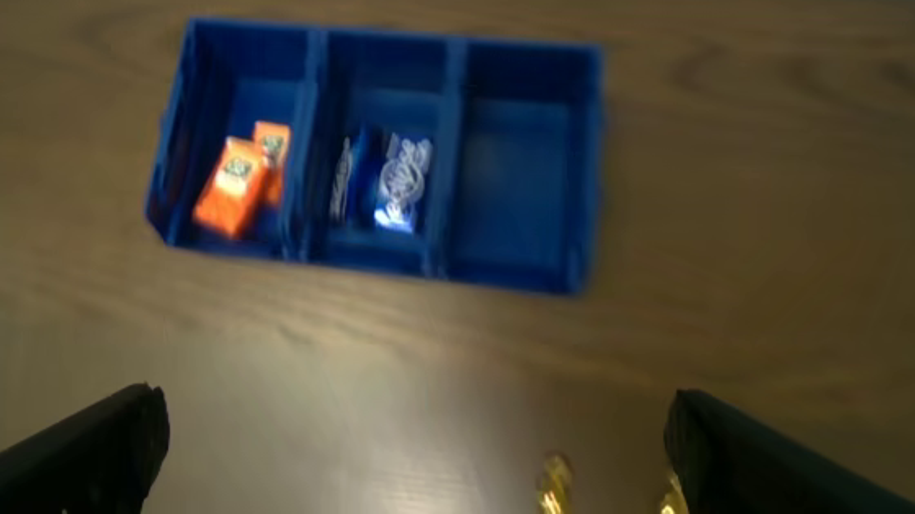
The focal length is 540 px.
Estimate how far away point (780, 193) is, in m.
0.41
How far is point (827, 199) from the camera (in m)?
0.41
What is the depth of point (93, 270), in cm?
43.0
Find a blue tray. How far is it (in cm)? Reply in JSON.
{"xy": [499, 97], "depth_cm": 43.1}
